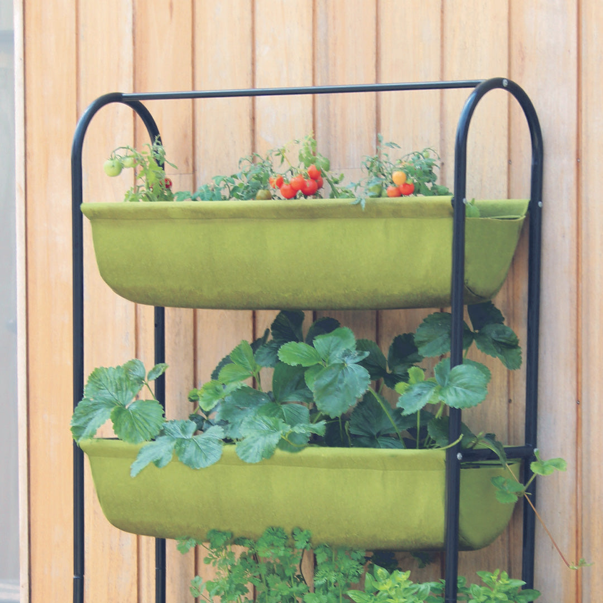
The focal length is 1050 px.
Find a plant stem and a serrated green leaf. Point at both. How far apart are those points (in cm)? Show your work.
Plant stem: pixel (386, 412), depth ≈ 154.8 cm
Serrated green leaf: pixel (339, 387), depth ≈ 146.8 cm
Offset across the image ≈ 8.5 cm
Depth offset = 154.8 − 146.8 = 8.0 cm
Total distance = √(offset across the image² + depth offset²) = √(8.5² + 8.0²) = 11.7 cm
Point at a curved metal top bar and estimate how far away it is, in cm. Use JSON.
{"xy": [310, 89], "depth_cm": 156.3}
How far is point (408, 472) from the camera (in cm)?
146.9
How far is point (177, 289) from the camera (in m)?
1.545
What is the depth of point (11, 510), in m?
1.911
